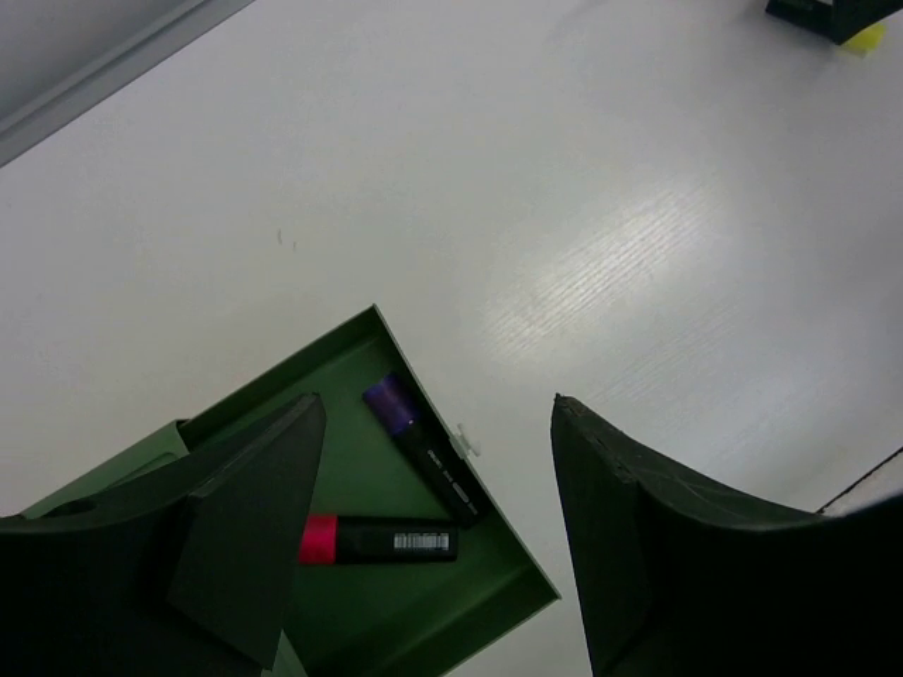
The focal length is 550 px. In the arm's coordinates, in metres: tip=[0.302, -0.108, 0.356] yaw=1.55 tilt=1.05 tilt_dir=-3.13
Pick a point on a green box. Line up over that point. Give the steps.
Green box: at (412, 619)
Where the gripper would land: (467, 428)
Error right in the picture ≈ -0.031 m
Error up in the picture ≈ -0.118 m
Picture right, in the arm's axes = (cos(yaw), sin(yaw)) = (cos(1.55), sin(1.55)) = (0.021, 1.000)
Picture up, in the arm's axes = (-sin(yaw), cos(yaw)) = (-1.000, 0.021)
Move = error right × picture right + error up × picture up = -0.031 × (0.021, 1.000) + (-0.118) × (-1.000, 0.021) = (0.117, -0.033) m
New position = tip + move = (0.302, -0.108) + (0.117, -0.033) = (0.419, -0.141) m
Distance to move = √(0.117² + (-0.033)²) = 0.122 m
Lined up before moving (within 0.02 m)? 0.122 ≥ 0.02, so no
